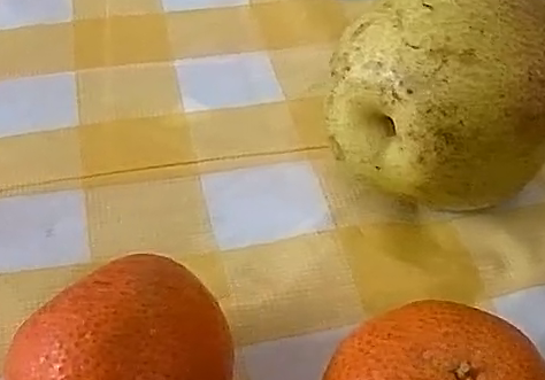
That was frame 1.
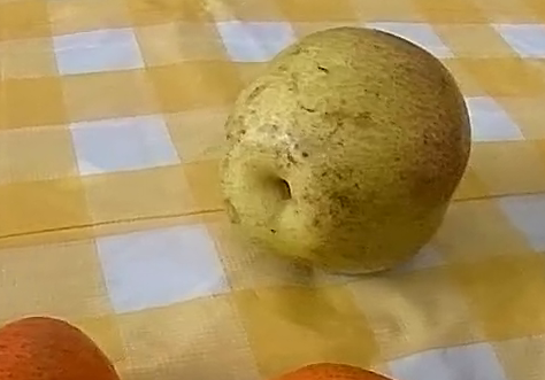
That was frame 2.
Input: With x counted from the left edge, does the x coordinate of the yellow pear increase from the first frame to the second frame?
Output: no
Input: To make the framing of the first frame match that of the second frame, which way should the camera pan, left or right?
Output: right
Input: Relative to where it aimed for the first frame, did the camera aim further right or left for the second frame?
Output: right
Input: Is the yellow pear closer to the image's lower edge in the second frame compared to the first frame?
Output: yes
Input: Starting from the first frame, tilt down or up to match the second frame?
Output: up
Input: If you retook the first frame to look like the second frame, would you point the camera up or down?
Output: up
